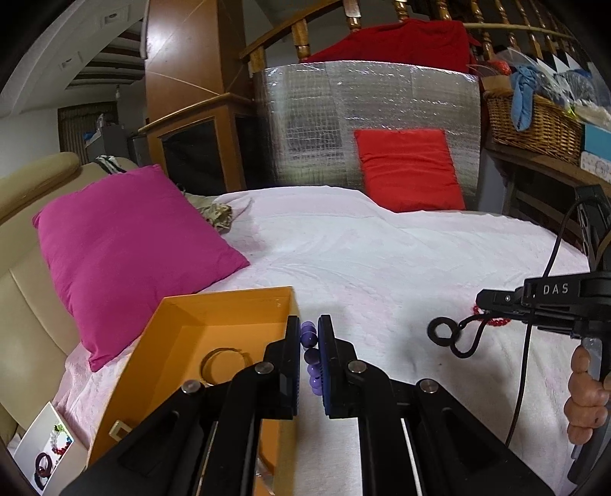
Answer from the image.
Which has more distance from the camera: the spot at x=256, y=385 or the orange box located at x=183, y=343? the orange box located at x=183, y=343
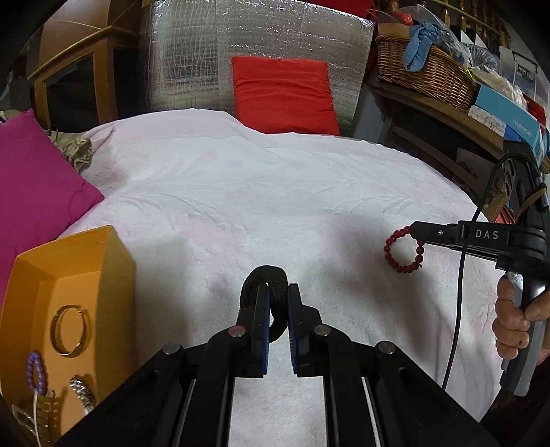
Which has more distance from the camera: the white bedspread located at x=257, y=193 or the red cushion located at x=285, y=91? the red cushion
